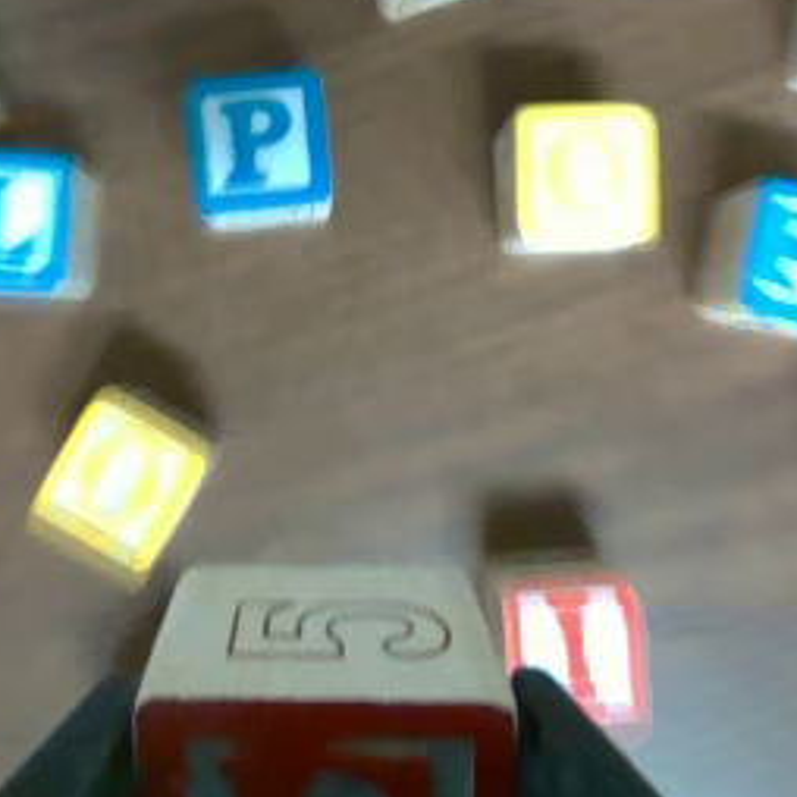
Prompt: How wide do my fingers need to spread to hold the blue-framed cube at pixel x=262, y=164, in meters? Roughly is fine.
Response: approximately 0.03 meters

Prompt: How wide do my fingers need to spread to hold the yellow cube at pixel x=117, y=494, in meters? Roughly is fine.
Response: approximately 0.03 meters

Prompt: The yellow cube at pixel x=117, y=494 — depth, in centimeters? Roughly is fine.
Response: approximately 23 centimeters

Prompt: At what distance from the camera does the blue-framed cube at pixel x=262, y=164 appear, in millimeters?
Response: approximately 224 millimeters

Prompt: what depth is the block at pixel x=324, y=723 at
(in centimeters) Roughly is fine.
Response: approximately 7 centimeters

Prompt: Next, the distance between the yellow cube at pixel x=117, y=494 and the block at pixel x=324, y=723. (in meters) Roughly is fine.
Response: approximately 0.16 meters

